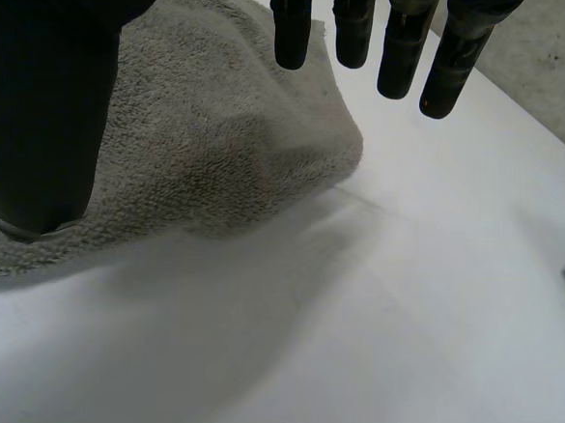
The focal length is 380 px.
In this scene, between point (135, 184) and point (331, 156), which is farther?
point (331, 156)

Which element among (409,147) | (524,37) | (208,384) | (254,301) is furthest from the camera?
(524,37)

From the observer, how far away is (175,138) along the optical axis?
0.201 metres

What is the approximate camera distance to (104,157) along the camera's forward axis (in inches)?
6.96

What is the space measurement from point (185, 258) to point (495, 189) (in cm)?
31.6

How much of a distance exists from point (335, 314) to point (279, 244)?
46 millimetres

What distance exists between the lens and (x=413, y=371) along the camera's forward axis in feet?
0.638

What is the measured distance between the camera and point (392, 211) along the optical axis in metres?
0.268

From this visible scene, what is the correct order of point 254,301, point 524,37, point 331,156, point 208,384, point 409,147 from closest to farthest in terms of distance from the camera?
point 208,384
point 254,301
point 331,156
point 409,147
point 524,37

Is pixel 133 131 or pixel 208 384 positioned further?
pixel 133 131

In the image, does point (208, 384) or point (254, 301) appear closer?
point (208, 384)

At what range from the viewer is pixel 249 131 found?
0.752 ft

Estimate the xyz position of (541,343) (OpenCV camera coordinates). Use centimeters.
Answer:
(17.0, 8.7, 25.3)

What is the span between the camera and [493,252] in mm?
294

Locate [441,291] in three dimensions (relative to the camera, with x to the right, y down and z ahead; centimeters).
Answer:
(10.0, 5.0, 24.1)

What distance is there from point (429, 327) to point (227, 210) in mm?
132

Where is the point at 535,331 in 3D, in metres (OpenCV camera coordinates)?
(0.170, 0.081, 0.258)

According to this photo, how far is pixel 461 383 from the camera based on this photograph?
0.203m

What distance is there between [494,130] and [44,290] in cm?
49.8

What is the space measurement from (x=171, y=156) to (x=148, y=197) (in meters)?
0.028

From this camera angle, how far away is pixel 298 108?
10.90 inches

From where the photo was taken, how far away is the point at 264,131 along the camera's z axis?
23.6cm
